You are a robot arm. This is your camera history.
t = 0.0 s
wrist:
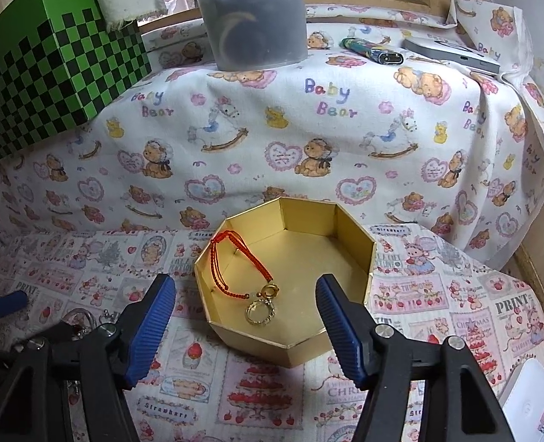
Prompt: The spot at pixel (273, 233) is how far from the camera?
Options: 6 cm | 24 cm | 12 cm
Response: 24 cm

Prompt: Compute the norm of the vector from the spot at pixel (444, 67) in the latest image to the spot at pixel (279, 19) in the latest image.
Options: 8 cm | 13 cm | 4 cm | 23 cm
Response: 13 cm

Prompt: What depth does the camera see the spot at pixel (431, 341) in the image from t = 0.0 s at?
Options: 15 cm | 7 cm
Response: 15 cm

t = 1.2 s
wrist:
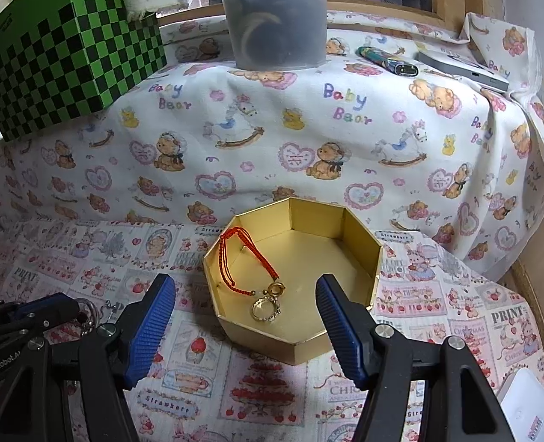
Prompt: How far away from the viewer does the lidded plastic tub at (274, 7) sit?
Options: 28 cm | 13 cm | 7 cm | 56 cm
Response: 13 cm

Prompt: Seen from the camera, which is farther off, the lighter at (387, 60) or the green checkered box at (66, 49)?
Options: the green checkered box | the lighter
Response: the lighter

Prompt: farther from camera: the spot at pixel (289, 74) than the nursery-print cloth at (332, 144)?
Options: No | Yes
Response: No

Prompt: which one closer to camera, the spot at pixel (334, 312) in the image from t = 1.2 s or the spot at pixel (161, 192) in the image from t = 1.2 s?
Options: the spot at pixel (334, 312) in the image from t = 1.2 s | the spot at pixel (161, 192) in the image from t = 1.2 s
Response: the spot at pixel (334, 312) in the image from t = 1.2 s

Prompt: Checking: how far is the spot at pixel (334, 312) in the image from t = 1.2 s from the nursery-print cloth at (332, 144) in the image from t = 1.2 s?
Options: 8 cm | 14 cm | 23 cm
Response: 14 cm

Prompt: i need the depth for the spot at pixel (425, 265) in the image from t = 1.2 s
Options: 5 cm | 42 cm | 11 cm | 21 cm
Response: 21 cm

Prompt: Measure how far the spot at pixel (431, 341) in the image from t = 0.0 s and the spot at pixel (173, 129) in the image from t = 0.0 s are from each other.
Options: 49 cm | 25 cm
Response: 25 cm

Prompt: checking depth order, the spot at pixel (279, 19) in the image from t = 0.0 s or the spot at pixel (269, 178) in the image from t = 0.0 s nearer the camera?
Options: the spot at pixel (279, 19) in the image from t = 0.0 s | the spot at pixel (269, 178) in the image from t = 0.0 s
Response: the spot at pixel (279, 19) in the image from t = 0.0 s

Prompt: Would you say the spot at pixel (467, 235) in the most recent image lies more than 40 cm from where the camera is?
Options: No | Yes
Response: No

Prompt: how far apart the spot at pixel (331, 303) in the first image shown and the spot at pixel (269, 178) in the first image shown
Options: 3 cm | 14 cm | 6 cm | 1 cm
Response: 14 cm

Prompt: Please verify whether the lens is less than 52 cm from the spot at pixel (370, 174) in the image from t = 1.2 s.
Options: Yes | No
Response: Yes

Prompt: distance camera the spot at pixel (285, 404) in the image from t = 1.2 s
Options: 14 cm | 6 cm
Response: 14 cm

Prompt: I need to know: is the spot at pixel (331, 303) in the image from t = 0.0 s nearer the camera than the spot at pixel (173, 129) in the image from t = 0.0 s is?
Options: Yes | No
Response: Yes

